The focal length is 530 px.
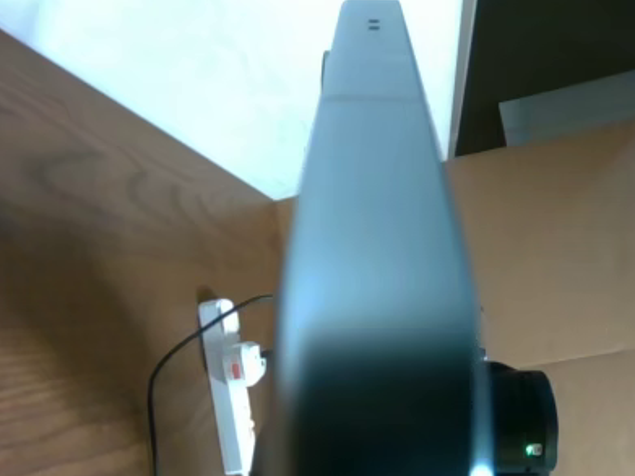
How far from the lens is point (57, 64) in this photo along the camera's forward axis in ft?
1.587

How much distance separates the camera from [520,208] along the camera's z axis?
0.941 m

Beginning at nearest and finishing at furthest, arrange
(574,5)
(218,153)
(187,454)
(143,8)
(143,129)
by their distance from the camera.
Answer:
(143,8) < (187,454) < (143,129) < (218,153) < (574,5)

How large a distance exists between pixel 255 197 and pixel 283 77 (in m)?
0.429

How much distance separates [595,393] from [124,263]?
79.6 centimetres

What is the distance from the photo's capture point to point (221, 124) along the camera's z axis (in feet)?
2.232

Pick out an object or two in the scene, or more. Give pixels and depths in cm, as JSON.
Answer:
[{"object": "cardboard panel", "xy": [595, 241], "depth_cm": 89.5}, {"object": "socket", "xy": [229, 377], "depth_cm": 62.3}]

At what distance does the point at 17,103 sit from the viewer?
42.1 centimetres

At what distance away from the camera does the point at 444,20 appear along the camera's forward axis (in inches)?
20.90

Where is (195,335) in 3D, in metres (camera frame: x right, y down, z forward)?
(-0.139, 0.113, 0.618)

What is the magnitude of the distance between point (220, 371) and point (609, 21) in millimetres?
886

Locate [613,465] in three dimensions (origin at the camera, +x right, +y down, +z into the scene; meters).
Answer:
(0.507, 0.390, 0.851)

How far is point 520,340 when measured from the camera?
36.16 inches

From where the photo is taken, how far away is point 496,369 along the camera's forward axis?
30.4cm

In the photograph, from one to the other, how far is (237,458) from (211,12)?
0.477 meters

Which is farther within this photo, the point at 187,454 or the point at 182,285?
the point at 182,285

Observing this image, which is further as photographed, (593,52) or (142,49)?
(593,52)

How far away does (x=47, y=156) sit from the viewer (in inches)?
17.42
